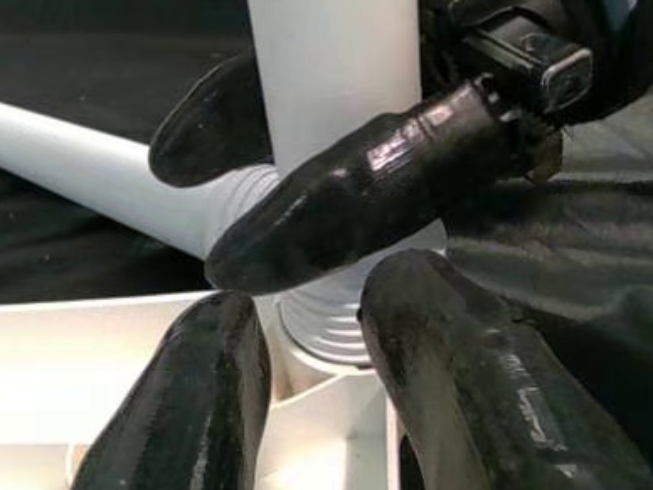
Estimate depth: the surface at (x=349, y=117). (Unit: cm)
14 centimetres.
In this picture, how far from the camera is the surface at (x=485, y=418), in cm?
7 centimetres.
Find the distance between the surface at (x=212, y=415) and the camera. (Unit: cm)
7 centimetres.
